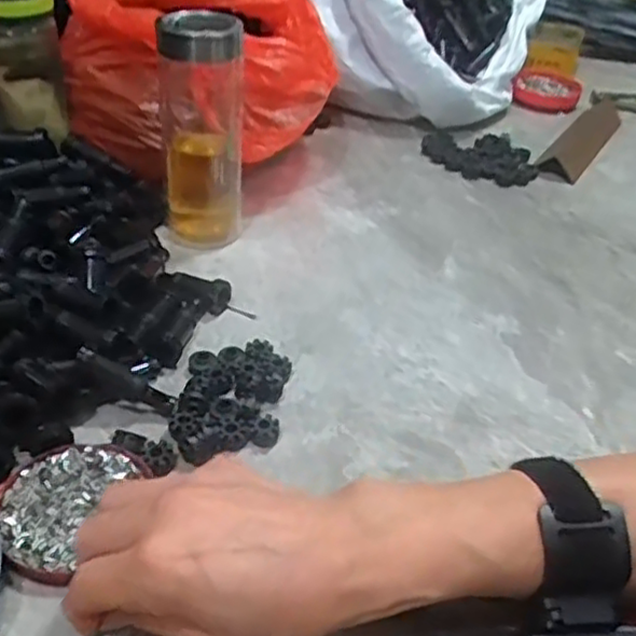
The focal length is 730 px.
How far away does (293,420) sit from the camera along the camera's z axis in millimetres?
456

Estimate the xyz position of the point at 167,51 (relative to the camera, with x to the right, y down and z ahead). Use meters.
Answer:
(-0.109, -0.194, 0.525)

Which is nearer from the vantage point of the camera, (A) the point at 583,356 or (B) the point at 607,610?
(B) the point at 607,610

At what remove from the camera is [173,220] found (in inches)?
23.99

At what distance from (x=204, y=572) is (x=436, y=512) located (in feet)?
0.318

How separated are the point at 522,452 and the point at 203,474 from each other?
225 mm

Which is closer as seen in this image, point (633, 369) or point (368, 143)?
point (633, 369)

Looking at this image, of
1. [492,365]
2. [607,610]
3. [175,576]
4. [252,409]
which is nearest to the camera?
[175,576]

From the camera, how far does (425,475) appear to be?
17.11 inches

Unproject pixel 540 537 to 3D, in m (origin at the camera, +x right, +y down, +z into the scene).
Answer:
(0.092, 0.091, 0.302)

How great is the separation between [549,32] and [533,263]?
455 mm

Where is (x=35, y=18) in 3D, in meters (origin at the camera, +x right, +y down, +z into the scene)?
(-0.241, -0.255, 0.614)

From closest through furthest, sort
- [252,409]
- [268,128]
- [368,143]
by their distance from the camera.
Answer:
[252,409] < [268,128] < [368,143]

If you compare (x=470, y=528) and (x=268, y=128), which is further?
(x=268, y=128)

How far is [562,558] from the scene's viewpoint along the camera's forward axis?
30.4 centimetres

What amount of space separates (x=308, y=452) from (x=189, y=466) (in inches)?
2.83

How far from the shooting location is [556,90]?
921 mm

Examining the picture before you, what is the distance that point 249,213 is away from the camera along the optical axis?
2.149 feet

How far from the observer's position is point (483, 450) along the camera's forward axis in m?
0.452

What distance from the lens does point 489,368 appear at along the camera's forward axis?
51.1 centimetres

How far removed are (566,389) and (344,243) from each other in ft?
0.741

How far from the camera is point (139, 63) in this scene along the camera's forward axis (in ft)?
2.130

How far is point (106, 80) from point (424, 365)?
404mm
